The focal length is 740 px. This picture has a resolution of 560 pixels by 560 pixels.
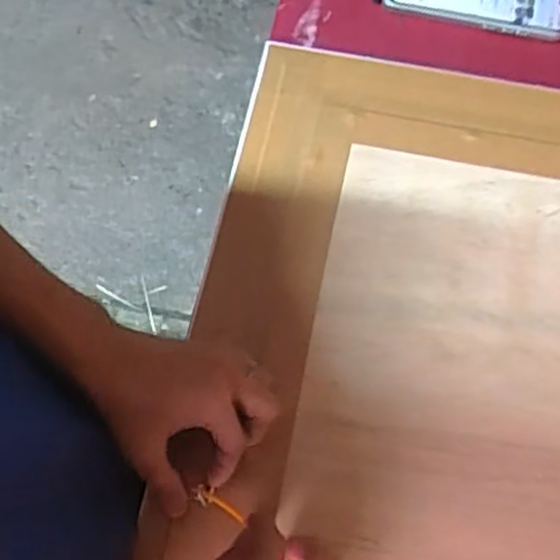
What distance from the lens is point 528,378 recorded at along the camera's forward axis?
51.1 centimetres

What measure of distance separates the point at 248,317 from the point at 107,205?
1.04 metres

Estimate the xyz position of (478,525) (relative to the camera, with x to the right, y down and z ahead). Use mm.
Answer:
(125, 155, 474)

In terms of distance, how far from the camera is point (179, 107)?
1576 mm

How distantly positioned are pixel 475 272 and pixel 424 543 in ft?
0.63

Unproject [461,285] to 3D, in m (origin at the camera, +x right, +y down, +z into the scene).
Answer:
(0.129, 0.004, 0.537)

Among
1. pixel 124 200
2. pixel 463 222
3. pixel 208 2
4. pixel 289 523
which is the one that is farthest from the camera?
pixel 208 2

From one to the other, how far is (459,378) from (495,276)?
83 millimetres

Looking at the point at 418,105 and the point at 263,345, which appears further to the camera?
the point at 418,105

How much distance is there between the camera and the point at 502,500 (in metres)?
0.48

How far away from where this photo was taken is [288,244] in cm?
54.3

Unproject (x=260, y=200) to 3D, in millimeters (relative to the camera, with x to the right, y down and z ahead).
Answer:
(-15, -60, 560)

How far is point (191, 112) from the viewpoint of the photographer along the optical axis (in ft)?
5.18

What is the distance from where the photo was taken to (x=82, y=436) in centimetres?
39.5

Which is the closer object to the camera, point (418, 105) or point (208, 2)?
point (418, 105)

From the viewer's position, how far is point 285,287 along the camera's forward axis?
529mm

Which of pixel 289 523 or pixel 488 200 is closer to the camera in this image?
pixel 289 523

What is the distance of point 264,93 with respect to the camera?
23.49 inches

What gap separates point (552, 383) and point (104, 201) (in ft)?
3.72

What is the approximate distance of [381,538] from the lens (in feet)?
1.54

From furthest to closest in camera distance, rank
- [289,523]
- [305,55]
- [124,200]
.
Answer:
1. [124,200]
2. [305,55]
3. [289,523]

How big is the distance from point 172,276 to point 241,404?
1.01 metres

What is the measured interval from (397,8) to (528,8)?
11.2 cm
